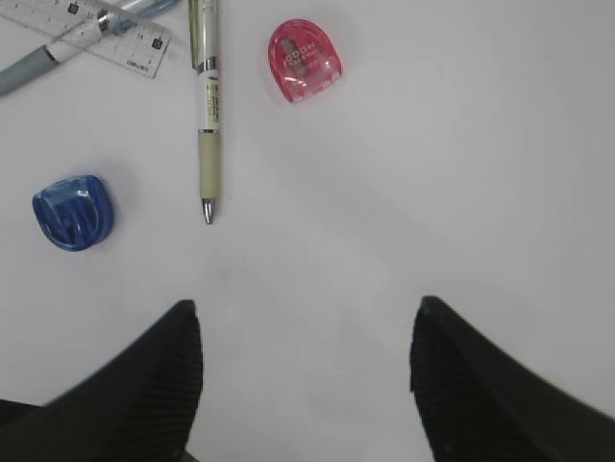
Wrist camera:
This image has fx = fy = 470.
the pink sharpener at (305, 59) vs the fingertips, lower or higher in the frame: higher
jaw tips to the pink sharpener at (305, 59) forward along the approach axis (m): 0.177
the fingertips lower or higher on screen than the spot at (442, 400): higher
